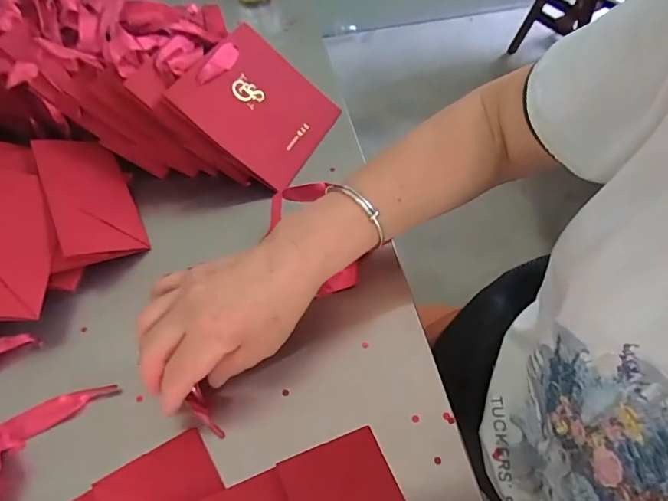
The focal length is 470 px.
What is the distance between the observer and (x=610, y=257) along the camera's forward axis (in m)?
0.245

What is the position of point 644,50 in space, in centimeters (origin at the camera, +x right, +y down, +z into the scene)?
(16.3, -10.5, 24.8)

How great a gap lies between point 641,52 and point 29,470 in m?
0.461

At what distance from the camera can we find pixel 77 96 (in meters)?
0.435

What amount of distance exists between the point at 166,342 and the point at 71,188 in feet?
0.715

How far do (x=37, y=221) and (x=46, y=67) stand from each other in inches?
5.94

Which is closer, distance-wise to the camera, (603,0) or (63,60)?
(63,60)

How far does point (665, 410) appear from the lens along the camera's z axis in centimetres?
22.4

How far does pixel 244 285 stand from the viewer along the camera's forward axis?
307 millimetres

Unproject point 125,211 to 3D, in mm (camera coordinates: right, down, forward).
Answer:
(-195, -37, 439)

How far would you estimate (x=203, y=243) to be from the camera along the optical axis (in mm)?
600

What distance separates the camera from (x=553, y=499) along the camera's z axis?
31.0cm

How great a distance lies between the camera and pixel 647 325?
220 millimetres

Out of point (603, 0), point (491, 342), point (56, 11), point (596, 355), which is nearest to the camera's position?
point (596, 355)

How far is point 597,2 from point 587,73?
6.207ft

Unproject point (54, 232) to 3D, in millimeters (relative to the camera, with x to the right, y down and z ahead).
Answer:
(-237, -15, 399)

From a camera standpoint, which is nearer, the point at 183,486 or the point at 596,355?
the point at 596,355

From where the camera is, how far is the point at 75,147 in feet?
1.506

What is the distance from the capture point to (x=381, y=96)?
1712 mm

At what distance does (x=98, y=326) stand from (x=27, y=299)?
0.215 feet

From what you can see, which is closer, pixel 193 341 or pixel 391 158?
pixel 193 341

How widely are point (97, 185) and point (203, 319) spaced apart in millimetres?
233

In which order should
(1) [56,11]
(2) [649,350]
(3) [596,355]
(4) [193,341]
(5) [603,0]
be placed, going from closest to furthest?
(2) [649,350]
(3) [596,355]
(4) [193,341]
(1) [56,11]
(5) [603,0]
